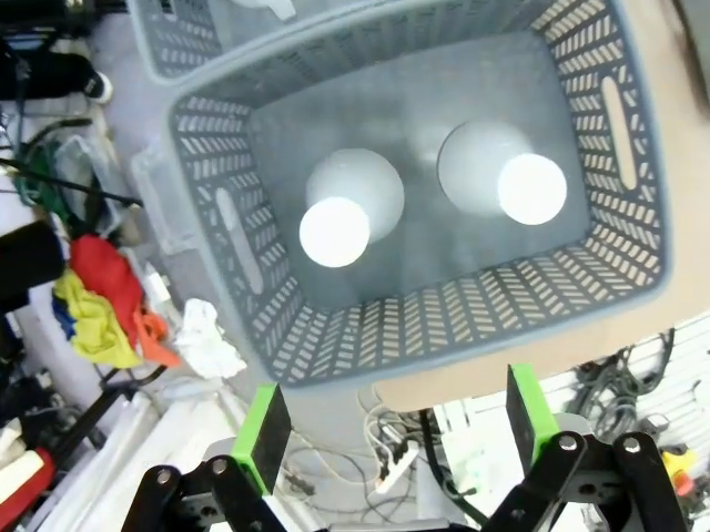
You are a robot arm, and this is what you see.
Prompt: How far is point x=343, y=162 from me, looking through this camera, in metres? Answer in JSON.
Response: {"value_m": 0.310}

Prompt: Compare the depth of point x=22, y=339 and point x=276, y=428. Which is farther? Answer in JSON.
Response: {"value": "point x=22, y=339"}

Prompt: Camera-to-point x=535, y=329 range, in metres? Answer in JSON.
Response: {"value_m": 0.246}

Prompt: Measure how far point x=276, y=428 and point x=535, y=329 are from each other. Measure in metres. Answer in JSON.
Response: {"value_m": 0.186}

